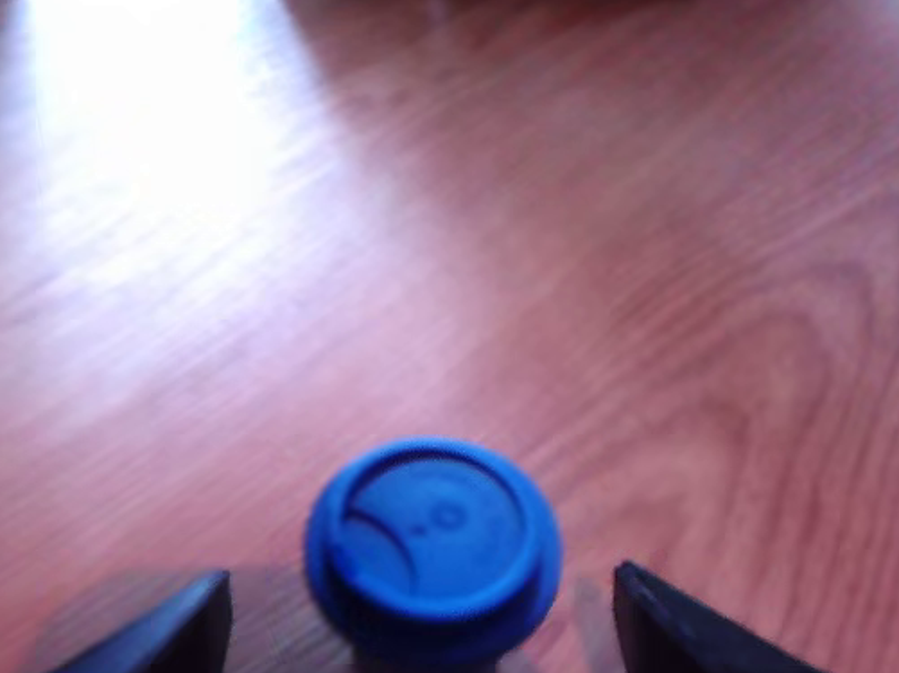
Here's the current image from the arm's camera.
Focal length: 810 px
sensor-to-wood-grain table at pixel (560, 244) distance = 8 inches
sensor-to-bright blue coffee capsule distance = 4 inches
